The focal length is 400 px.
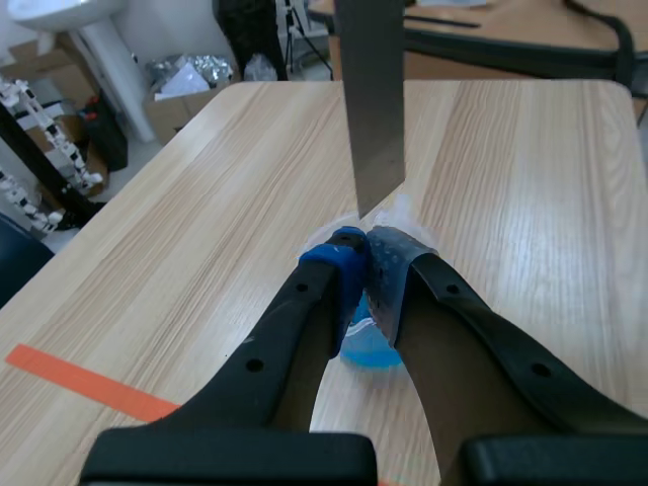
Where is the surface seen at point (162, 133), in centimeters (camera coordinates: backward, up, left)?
(-221.3, 65.4, 92.2)

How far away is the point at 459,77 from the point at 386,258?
624 mm

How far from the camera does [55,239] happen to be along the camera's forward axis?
5.851 feet

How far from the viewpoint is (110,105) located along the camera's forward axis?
2.238 m

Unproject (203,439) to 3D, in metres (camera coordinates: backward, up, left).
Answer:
(-0.045, -0.022, 0.014)

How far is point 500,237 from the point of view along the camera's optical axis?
1.190 feet

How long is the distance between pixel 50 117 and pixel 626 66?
2.043m

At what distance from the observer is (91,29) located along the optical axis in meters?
1.904

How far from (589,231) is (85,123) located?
228.2 centimetres

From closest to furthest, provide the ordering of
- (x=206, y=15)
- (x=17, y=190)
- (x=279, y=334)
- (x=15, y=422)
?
1. (x=279, y=334)
2. (x=15, y=422)
3. (x=17, y=190)
4. (x=206, y=15)

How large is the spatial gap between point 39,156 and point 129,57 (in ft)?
2.601

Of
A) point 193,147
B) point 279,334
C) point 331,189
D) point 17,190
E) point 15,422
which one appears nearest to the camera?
point 279,334

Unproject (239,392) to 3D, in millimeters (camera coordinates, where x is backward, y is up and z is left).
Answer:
(-62, -22, 14)

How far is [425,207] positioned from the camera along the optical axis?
1.334ft

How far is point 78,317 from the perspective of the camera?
0.390 metres

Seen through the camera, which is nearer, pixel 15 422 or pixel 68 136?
pixel 15 422

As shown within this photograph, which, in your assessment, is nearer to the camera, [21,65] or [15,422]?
[15,422]

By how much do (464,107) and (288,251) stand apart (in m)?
0.314

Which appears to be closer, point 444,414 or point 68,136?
point 444,414

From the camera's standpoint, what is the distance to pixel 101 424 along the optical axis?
1.008 feet

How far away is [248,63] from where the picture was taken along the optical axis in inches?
89.29

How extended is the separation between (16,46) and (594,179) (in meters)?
2.563

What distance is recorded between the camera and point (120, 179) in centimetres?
210.6
